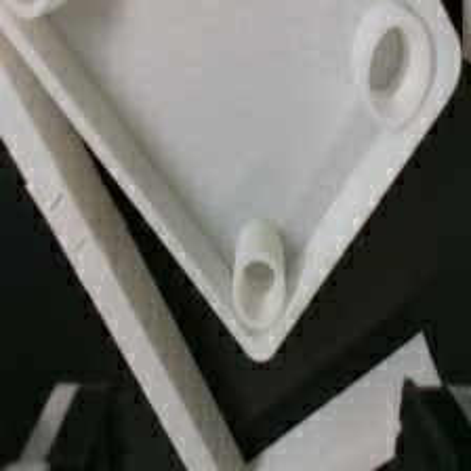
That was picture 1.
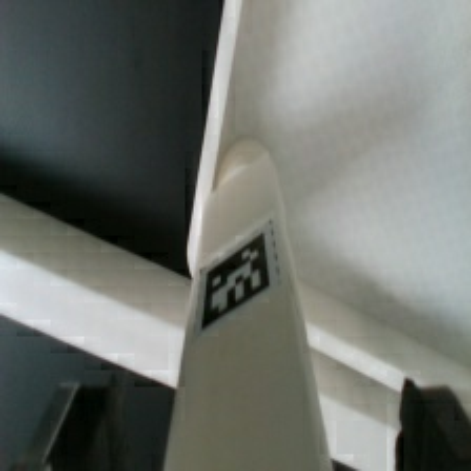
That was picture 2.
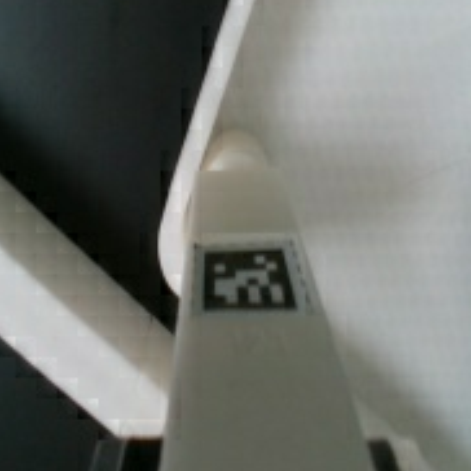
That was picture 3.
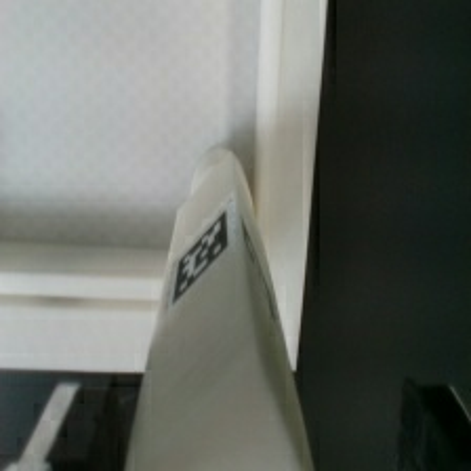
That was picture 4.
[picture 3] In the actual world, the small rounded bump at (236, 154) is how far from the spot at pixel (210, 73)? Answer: 0.026 meters.
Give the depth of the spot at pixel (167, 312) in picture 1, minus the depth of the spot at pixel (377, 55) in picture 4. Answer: 0.056 meters.
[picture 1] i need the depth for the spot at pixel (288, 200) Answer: 0.219 meters.
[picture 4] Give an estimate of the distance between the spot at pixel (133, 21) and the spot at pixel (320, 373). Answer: 0.164 meters.
